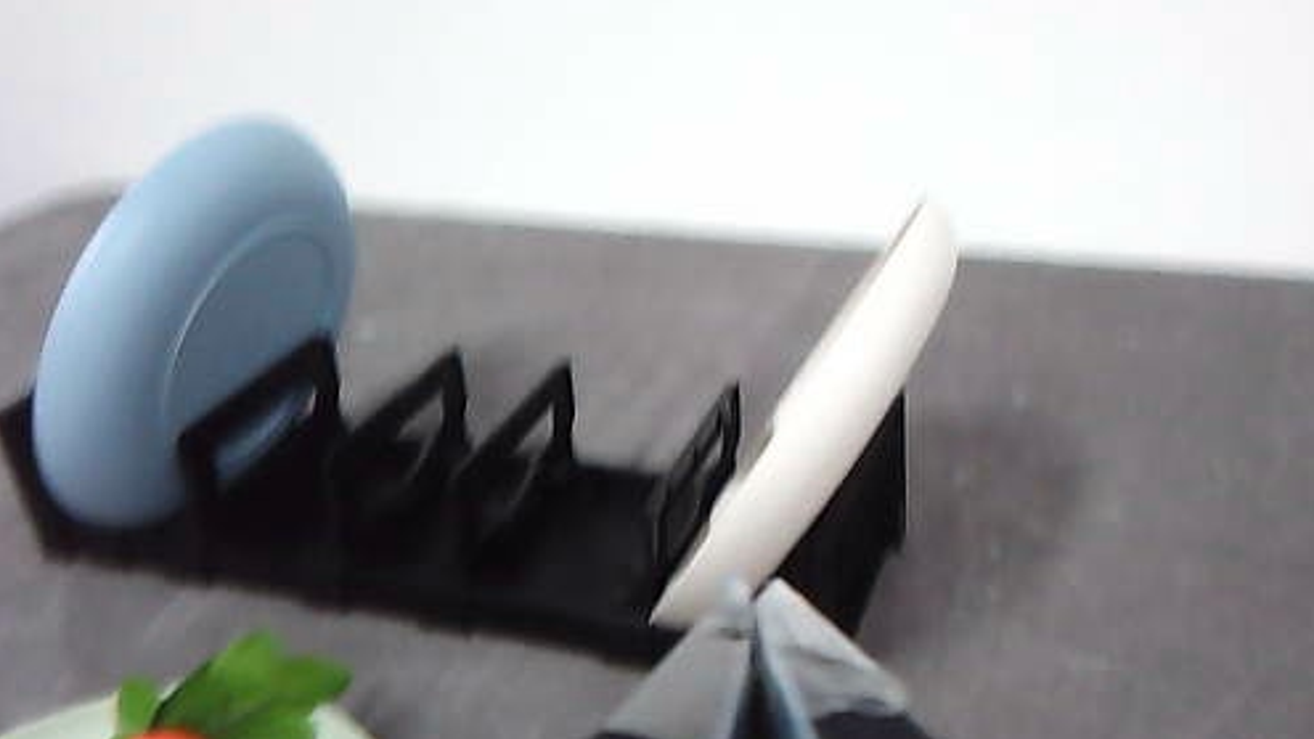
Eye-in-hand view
Whats the length of the light blue plate near <221, 260>
I need it in m. Roughly is fine. Tell me briefly. Answer: It measures roughly 0.18 meters.
